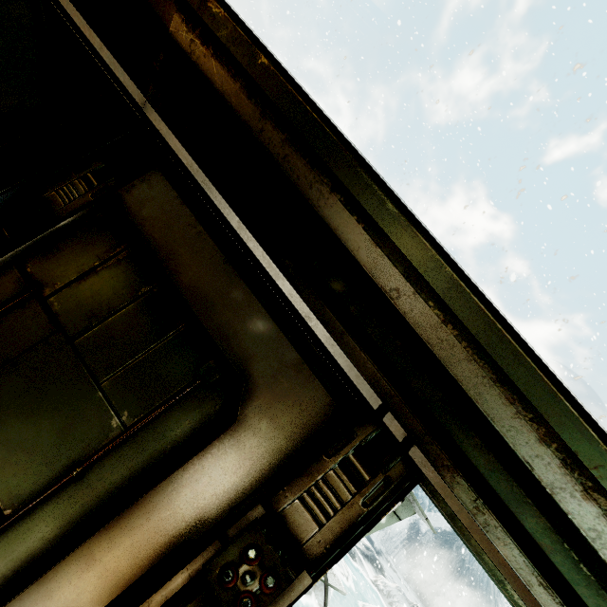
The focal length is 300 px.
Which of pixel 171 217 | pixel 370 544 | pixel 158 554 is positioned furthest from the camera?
pixel 370 544

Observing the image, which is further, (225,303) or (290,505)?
(225,303)

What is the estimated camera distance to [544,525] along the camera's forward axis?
100 cm

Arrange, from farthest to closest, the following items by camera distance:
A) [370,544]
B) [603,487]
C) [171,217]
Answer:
[370,544], [171,217], [603,487]

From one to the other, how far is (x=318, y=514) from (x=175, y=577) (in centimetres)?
47

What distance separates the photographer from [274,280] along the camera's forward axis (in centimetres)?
131

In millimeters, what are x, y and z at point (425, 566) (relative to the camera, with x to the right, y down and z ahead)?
(14268, 30812, 35531)

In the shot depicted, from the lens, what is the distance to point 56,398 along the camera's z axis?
121 cm

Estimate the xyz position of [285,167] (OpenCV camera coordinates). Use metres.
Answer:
(-0.07, -0.51, 1.14)

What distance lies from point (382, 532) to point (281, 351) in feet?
150

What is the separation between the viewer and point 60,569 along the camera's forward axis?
3.51 feet

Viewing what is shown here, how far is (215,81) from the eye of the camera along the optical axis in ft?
3.91

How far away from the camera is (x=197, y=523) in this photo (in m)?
1.12

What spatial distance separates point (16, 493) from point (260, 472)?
2.97ft

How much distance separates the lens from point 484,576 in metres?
37.2

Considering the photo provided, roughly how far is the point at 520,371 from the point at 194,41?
166 cm

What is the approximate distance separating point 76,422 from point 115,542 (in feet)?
1.51

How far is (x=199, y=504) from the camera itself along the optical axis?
1138 mm

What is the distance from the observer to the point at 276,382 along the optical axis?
1.25m

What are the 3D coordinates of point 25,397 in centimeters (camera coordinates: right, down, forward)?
(-110, 37, 120)

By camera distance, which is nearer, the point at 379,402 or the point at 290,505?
the point at 290,505

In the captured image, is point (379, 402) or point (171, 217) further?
point (171, 217)

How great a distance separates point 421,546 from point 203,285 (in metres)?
49.0
